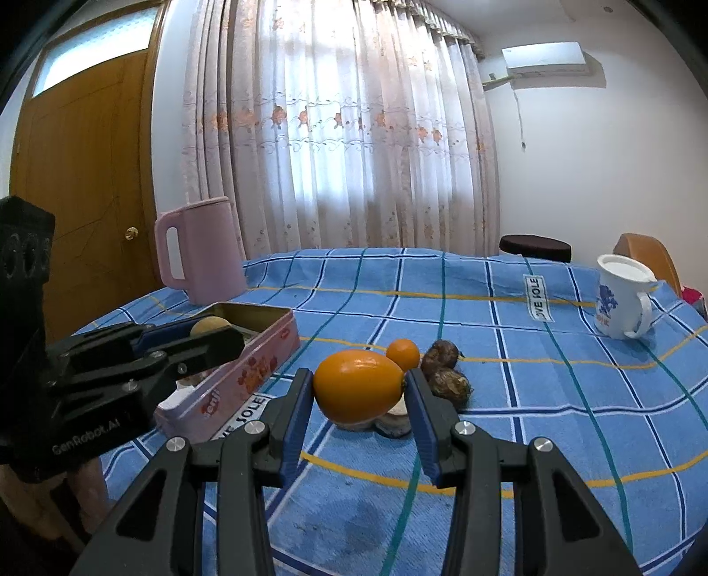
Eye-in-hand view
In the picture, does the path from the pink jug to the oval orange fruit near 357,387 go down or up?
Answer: Down
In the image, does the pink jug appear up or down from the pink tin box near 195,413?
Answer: Up
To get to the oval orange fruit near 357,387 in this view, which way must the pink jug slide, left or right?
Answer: Right
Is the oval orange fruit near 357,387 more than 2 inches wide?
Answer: No
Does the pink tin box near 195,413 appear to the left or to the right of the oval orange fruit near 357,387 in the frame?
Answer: Left
